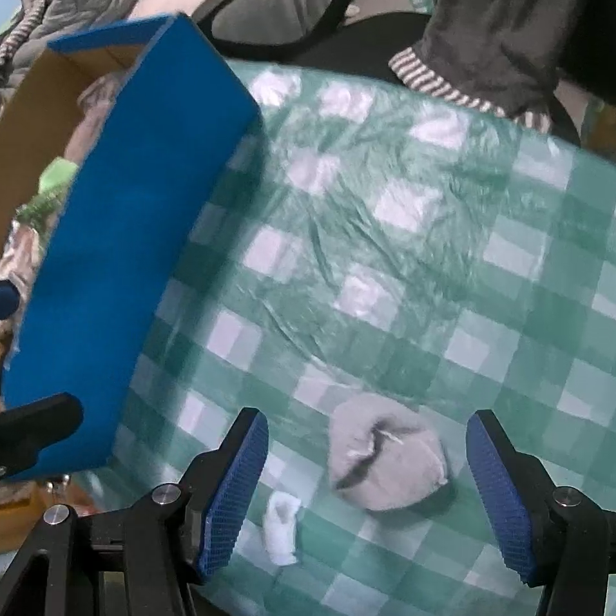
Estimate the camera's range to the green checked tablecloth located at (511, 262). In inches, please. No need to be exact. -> 8 inches.
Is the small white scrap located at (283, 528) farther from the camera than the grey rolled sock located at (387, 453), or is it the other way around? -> The small white scrap.
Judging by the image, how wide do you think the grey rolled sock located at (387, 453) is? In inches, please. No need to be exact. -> 2 inches.
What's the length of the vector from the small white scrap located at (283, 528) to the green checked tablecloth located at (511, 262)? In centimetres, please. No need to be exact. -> 20 centimetres.
